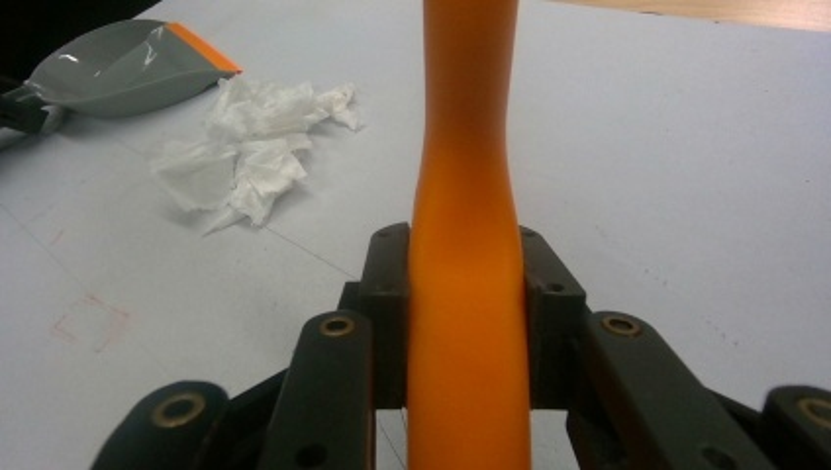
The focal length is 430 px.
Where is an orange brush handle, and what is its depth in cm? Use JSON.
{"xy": [469, 433], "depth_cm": 6.9}
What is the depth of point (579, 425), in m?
0.07
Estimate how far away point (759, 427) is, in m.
0.06
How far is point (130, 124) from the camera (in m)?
0.37
